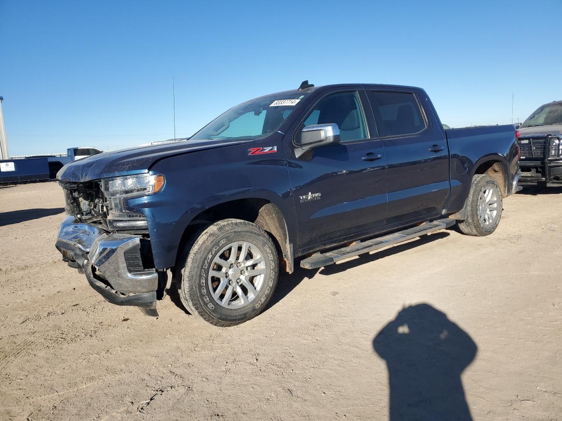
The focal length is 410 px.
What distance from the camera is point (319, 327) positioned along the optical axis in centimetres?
332

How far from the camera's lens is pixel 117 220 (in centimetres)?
308

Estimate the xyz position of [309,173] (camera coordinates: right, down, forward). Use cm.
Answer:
(26, -34, 376)

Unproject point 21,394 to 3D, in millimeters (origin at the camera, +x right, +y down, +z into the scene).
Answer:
(-1625, 1150, 2596)

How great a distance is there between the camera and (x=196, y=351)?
3.06 meters

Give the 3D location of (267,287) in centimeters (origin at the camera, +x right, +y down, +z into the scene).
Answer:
(-11, 65, 352)

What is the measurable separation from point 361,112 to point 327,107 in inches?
16.7

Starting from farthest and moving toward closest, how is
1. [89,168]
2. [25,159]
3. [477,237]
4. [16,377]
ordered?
1. [25,159]
2. [477,237]
3. [89,168]
4. [16,377]

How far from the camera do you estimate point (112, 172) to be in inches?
121

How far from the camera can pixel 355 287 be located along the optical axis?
4137 mm

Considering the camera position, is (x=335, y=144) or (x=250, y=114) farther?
(x=250, y=114)

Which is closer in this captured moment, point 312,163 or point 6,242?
point 312,163

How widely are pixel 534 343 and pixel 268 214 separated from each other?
2.22 m

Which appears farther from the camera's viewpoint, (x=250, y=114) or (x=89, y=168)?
(x=250, y=114)

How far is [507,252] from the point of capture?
4996 mm

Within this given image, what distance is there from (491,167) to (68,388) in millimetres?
5688

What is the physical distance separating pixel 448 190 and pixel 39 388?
451 centimetres

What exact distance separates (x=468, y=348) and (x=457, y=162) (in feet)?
9.35

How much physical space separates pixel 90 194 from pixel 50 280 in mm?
1748

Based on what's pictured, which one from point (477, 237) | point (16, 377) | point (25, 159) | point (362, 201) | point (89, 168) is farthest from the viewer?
point (25, 159)

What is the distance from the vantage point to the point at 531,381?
96.6 inches

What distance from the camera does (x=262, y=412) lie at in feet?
7.64

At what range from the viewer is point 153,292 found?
120 inches
